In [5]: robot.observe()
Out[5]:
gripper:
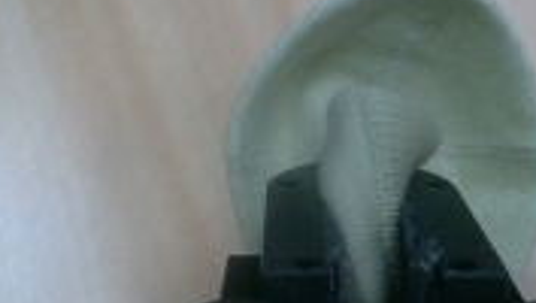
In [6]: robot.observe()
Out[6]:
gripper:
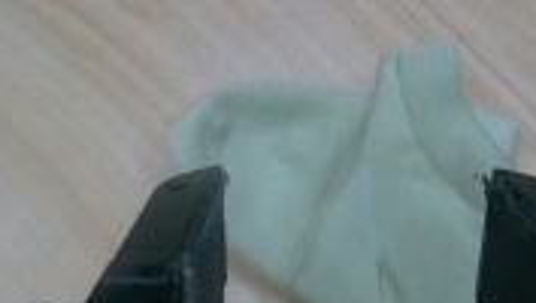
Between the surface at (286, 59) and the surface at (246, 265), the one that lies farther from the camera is the surface at (286, 59).
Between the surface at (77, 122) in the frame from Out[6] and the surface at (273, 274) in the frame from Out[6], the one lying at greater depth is the surface at (77, 122) in the frame from Out[6].
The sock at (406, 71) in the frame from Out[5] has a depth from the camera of 14 centimeters.
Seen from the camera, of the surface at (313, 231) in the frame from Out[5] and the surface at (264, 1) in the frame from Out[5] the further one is the surface at (264, 1) in the frame from Out[5].
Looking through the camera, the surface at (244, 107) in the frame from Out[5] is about 13 centimeters away.
